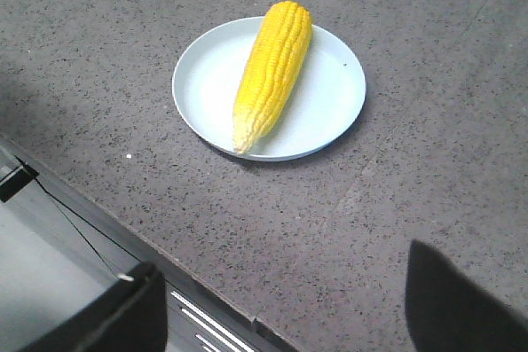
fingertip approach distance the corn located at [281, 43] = 32.1 cm
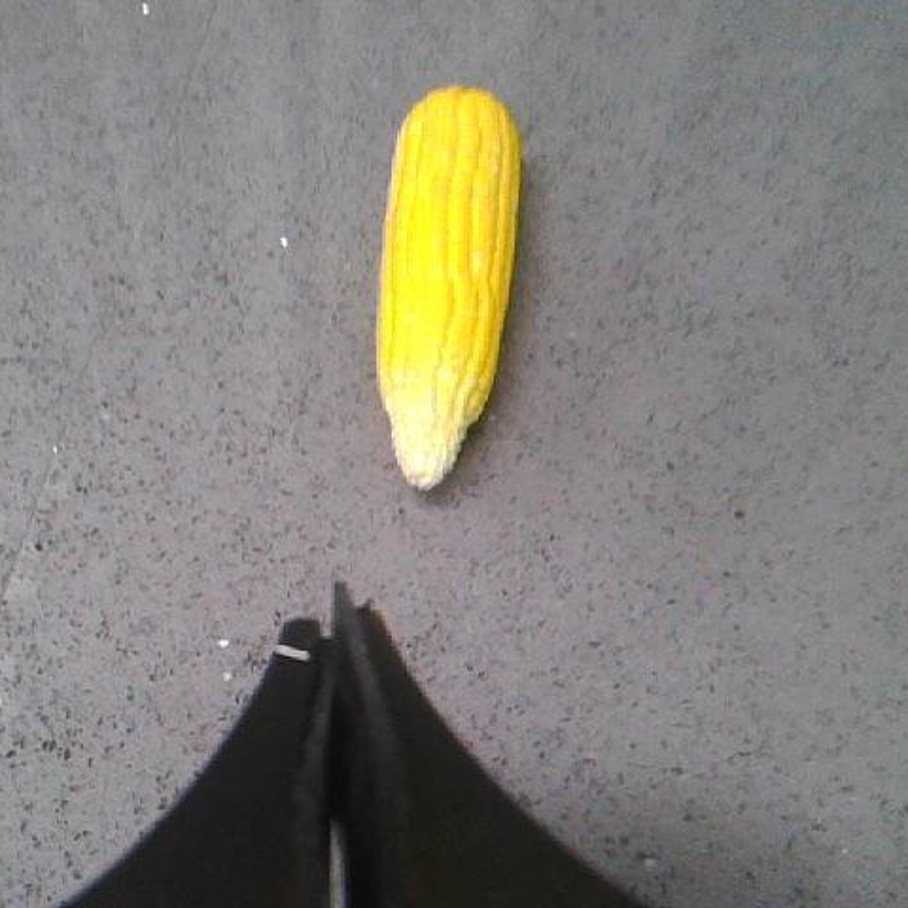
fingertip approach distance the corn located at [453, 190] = 25.8 cm
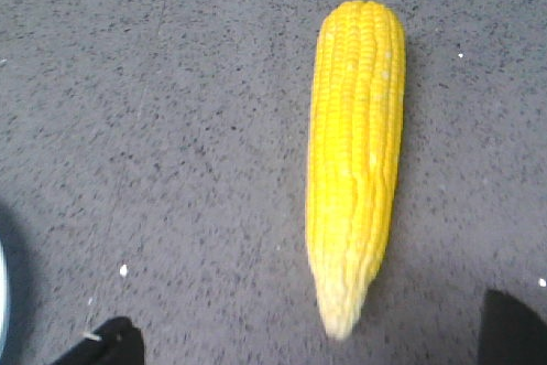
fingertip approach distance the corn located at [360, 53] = 20.1 cm
